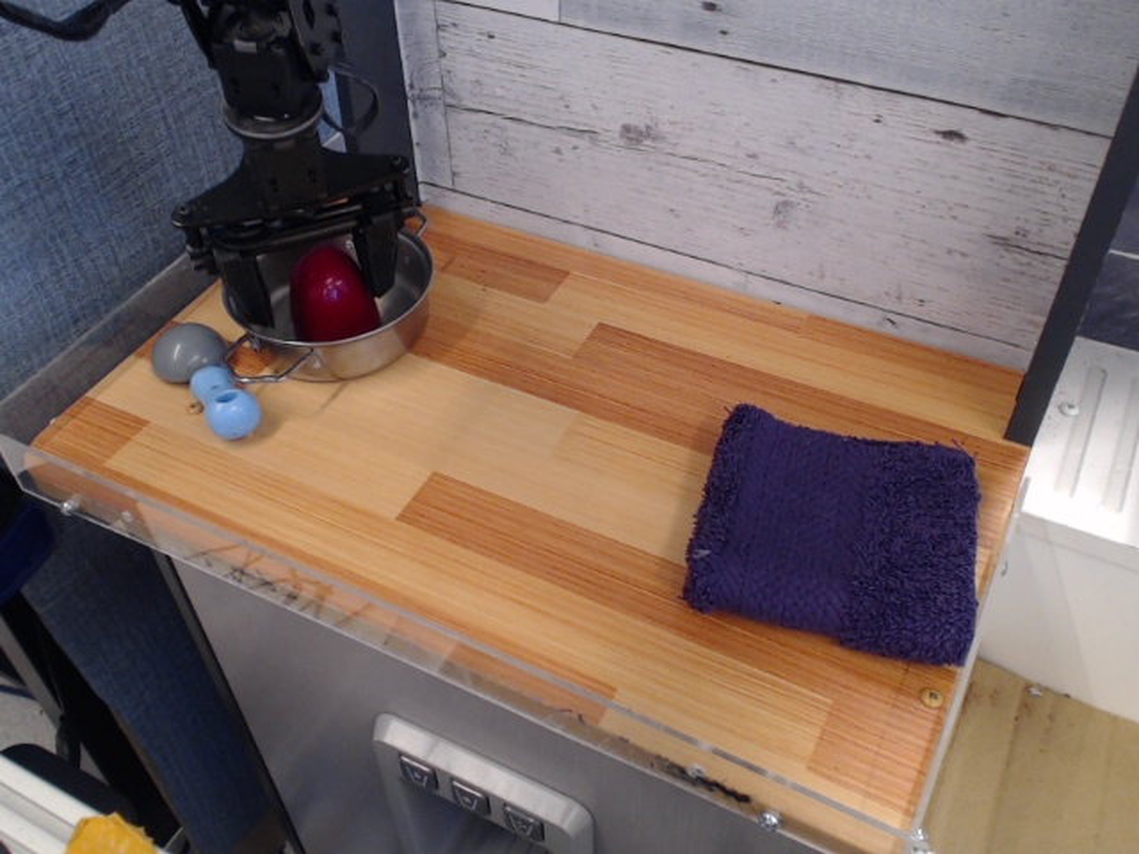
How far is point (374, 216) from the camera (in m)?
0.478
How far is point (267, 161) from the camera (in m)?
0.435
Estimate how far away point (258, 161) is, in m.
0.434
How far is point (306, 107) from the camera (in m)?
0.427
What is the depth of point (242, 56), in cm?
39.9
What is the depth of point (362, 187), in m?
0.468
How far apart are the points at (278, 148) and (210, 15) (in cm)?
5.4
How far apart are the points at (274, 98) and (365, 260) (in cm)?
11.3
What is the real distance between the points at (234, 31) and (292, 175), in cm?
6.3
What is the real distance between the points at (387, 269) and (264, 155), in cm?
8.8
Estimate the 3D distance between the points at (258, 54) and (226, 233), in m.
0.092
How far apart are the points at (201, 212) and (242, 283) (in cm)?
3.6
